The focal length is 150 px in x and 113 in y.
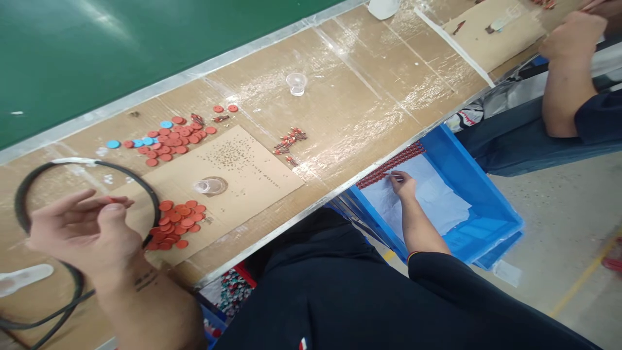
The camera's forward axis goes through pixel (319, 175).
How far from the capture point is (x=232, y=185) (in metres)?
0.280

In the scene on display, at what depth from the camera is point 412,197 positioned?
467 mm

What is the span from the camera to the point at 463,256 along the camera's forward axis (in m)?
0.476

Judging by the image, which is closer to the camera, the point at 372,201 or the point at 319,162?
the point at 319,162

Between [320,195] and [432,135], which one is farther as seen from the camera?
[432,135]

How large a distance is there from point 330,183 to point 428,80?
40.5cm

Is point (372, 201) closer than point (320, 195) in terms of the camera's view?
No

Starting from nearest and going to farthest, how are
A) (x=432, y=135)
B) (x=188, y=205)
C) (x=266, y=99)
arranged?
1. (x=188, y=205)
2. (x=266, y=99)
3. (x=432, y=135)

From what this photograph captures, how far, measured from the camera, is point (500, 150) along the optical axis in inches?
20.57

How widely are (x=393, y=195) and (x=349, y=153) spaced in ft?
1.180

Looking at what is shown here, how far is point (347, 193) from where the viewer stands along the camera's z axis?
43.8cm

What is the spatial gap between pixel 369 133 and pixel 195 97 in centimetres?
35.1

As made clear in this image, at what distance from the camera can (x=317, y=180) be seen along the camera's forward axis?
11.98 inches

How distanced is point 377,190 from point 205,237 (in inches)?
19.85

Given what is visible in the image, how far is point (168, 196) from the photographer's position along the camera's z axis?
10.49 inches

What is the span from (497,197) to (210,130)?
2.858ft

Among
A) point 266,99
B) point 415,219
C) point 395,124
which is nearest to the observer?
point 266,99

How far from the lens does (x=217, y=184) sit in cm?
27.2

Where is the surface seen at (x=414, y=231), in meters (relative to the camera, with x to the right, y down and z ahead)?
(0.237, 0.185, 0.380)

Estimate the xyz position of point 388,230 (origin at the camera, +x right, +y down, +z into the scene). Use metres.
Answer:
(0.194, 0.206, 0.429)

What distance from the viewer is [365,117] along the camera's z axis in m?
0.330

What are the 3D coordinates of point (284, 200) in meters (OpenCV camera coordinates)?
(-0.068, 0.063, 0.293)

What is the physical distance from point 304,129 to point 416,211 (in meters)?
0.411
